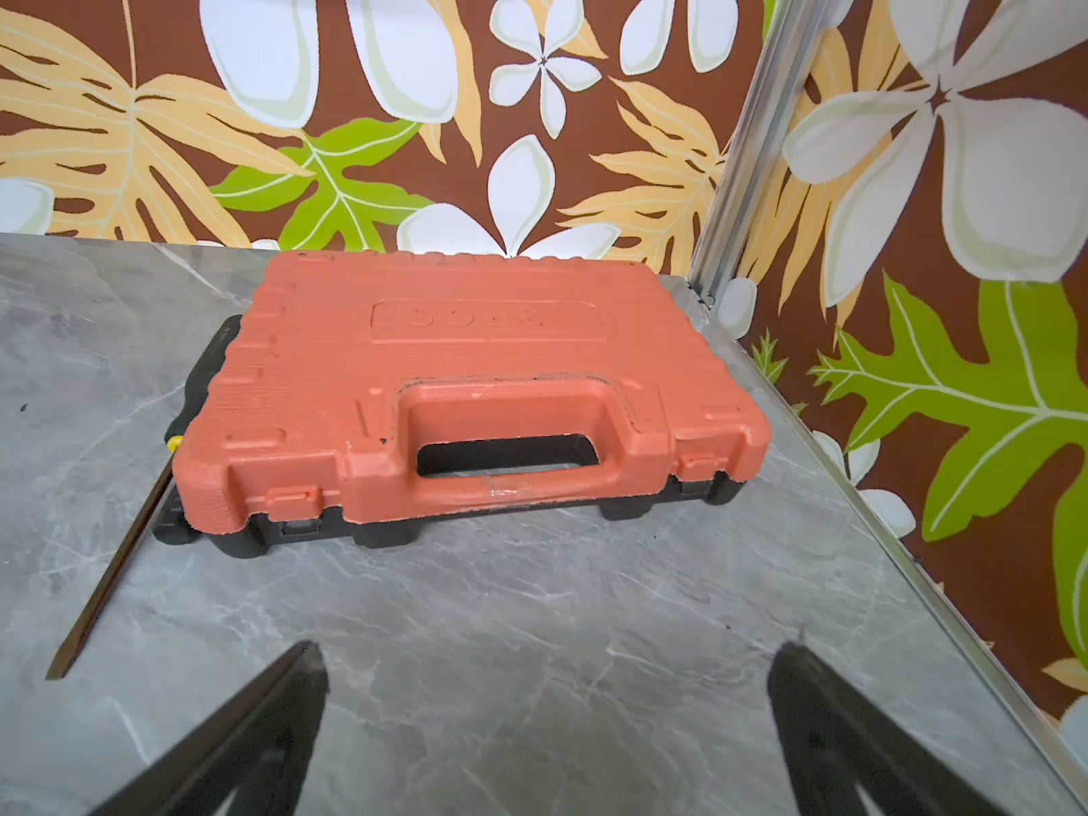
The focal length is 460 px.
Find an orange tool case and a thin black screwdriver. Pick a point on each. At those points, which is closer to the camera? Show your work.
Orange tool case: at (459, 395), depth ≈ 21.7 cm
Thin black screwdriver: at (106, 579), depth ≈ 18.6 cm
Comparison: 18.6 < 21.7
Answer: thin black screwdriver
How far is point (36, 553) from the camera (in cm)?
19.5
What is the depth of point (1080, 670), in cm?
23.3
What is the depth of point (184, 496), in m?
0.173
